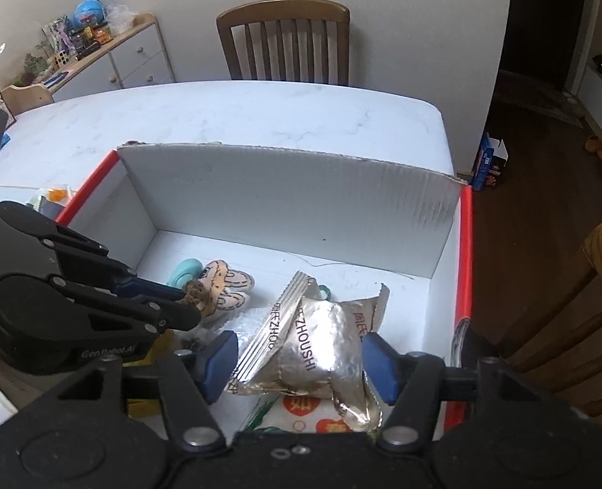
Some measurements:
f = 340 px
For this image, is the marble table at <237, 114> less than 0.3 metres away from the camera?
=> No
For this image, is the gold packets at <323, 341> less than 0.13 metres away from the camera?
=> No
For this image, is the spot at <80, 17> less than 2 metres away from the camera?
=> Yes
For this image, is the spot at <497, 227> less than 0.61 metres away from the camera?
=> No
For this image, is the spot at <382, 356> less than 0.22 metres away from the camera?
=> Yes
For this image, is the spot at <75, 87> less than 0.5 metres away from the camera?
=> No
